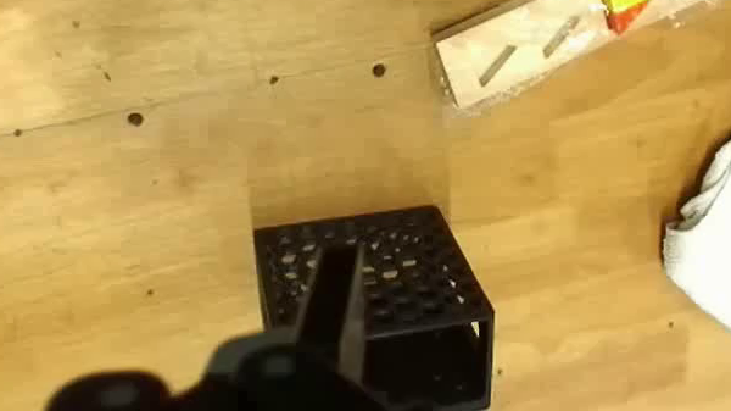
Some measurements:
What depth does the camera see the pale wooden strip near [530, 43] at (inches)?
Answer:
Estimated at 23.1 inches.
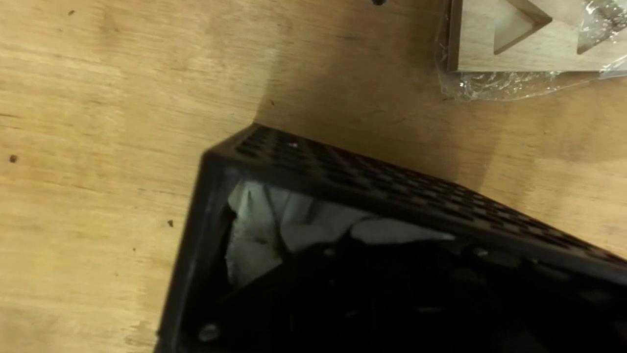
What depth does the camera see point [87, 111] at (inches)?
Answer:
Estimated at 7.9 inches.
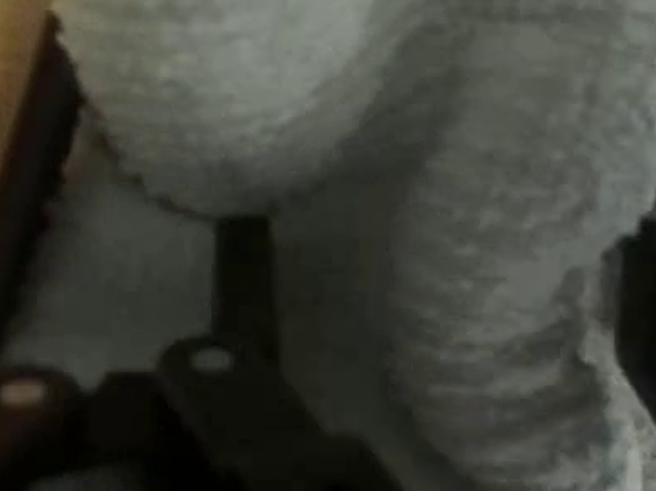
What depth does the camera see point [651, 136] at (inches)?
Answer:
Estimated at 5.8 inches.
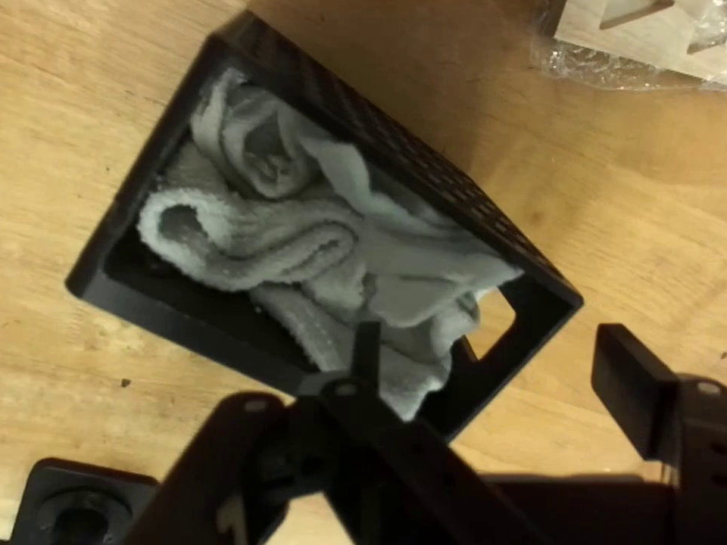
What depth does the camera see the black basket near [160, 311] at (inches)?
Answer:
Estimated at 6.3 inches.
